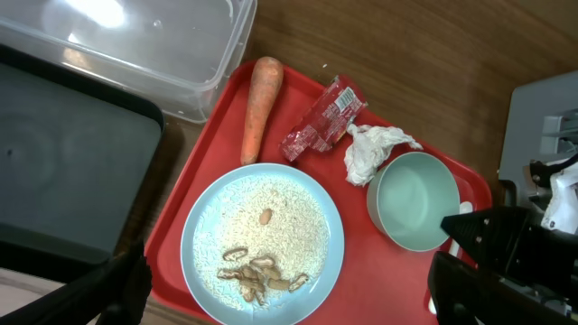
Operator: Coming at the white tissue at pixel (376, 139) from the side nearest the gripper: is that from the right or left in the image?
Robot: Left
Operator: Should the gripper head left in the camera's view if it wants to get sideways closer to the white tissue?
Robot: No
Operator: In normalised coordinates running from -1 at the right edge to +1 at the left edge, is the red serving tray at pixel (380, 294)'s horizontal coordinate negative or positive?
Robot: Negative
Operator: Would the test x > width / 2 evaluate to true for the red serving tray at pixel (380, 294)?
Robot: Yes
